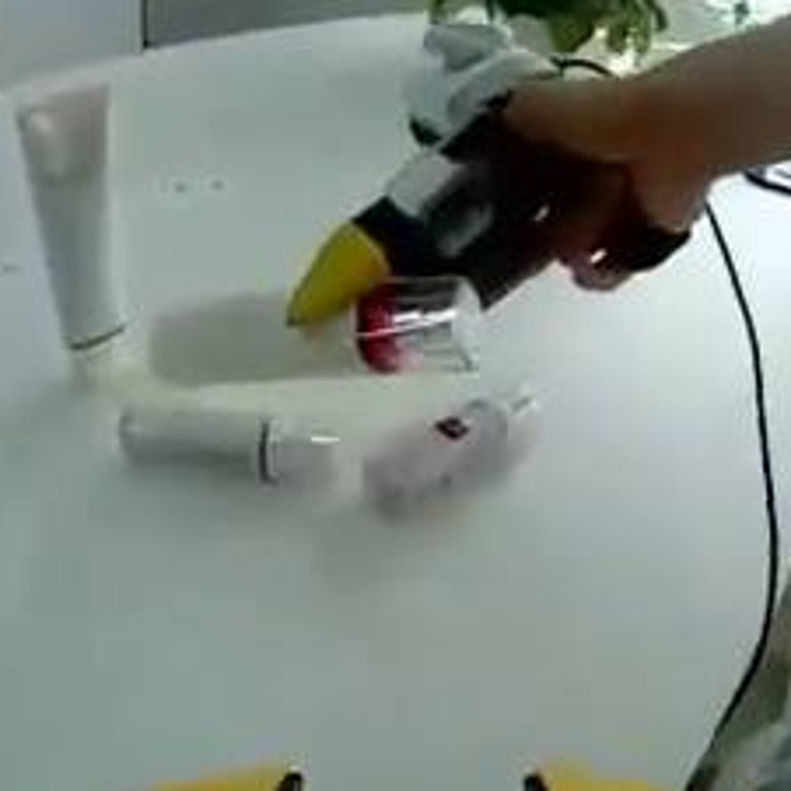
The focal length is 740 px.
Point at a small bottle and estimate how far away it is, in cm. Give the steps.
Position in the image: (246, 442)
Edge pixels: (119, 423), (340, 462)
Size in pixels = √((340 − 119)² + (462 − 423)²) = 224 px
Actual size ≈ 12.4 cm
Distance = focal length × actual size / size in pixels = 740 × 12.4 / 224 = 41.0 cm
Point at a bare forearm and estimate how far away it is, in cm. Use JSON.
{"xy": [775, 89], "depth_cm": 26.9}
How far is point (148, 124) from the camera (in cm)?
80.0
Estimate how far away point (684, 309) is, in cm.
59.0
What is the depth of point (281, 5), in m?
2.862
